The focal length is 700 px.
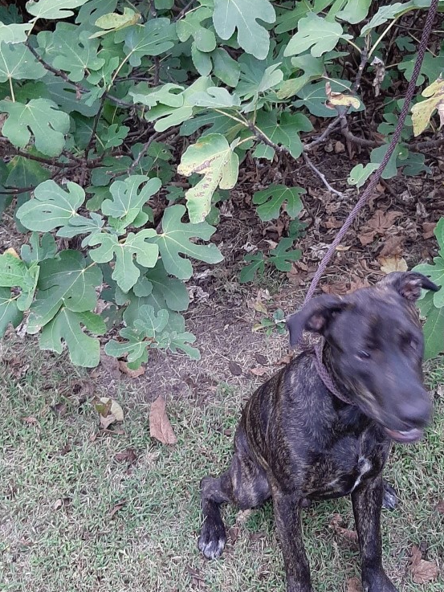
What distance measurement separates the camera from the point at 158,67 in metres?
3.52

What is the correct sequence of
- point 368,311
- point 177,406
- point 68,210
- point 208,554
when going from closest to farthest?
point 368,311
point 68,210
point 208,554
point 177,406

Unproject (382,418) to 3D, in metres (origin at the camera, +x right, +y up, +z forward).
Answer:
(0.50, -0.38, 2.18)

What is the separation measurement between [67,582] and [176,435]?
0.90 meters

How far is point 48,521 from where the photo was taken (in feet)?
12.0

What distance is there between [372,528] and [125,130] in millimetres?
2169

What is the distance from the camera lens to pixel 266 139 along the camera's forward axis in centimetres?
291

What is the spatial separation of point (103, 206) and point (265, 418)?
3.57ft

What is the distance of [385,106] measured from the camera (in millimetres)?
4415

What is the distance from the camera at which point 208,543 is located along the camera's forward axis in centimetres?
342

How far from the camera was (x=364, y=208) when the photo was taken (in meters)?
4.87

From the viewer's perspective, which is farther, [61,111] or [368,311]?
[61,111]

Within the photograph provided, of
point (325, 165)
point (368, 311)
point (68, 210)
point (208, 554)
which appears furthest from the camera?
point (325, 165)

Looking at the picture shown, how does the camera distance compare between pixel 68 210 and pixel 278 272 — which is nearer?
pixel 68 210

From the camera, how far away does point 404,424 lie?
2.10 metres

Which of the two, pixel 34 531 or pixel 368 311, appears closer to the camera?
pixel 368 311

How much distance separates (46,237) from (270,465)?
135 cm

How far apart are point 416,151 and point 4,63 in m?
2.80

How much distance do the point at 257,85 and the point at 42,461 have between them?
233cm

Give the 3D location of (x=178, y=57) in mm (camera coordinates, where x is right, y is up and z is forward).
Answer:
(-223, 1235, 3600)

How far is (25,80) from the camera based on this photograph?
3114 millimetres

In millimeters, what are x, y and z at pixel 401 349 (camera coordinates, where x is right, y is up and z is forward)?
(577, -172, 2234)

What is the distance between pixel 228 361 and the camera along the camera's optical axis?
4.27 m
